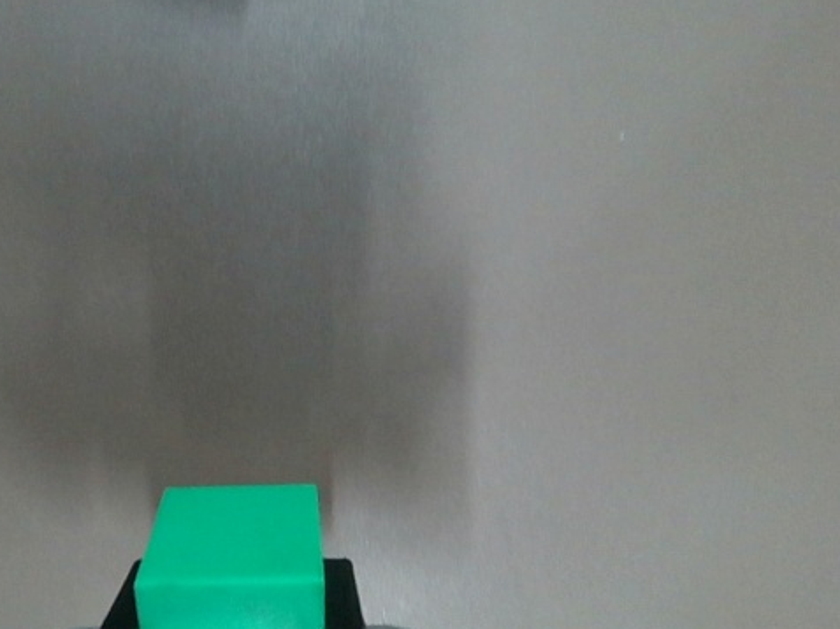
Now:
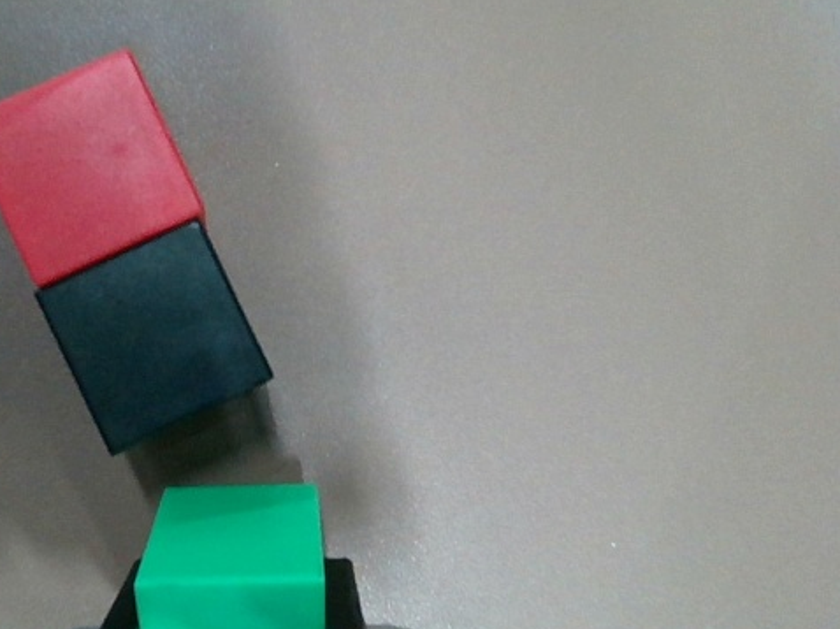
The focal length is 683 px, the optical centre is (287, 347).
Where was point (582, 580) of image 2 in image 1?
[590, 142]
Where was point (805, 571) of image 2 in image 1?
[800, 219]
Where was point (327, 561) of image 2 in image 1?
on the gripper
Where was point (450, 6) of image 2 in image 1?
out of view
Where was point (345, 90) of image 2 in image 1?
out of view
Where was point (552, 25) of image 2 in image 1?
out of view
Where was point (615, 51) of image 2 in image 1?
out of view
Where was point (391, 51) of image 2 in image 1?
out of view
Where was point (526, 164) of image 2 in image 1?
out of view
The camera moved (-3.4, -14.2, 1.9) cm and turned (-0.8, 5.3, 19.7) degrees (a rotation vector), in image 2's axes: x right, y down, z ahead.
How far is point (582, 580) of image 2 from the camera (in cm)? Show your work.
In image 1: (590, 142)
Lens distortion: small
Corrected for the turn = (590, 142) rotated by (0.8, -5.3, -19.7) degrees = (435, 61)
Parallax in y = 61 - 580 = -519 px
Pixels from centre = 61 - 347 = -286 px
Depth = (focal length × move down - pixels from centre × move ahead) / parallax = (683 × (-14.2) - (-286) × 1.9) / (-519) = (-9698.6 - (-543.4)) / (-519) = -9155.2 / (-519) = 17.6 cm
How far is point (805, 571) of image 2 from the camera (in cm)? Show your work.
In image 1: (800, 219)
Lens distortion: small
Corrected for the turn = (800, 219) rotated by (0.8, -5.3, -19.7) degrees = (641, 70)
Parallax in y = 70 - 571 = -501 px
Pixels from centre = 70 - 347 = -277 px
Depth = (focal length × move down - pixels from centre × move ahead) / parallax = (683 × (-14.2) - (-277) × 1.9) / (-501) = (-9698.6 - (-526.3)) / (-501) = -9172.3 / (-501) = 18.3 cm
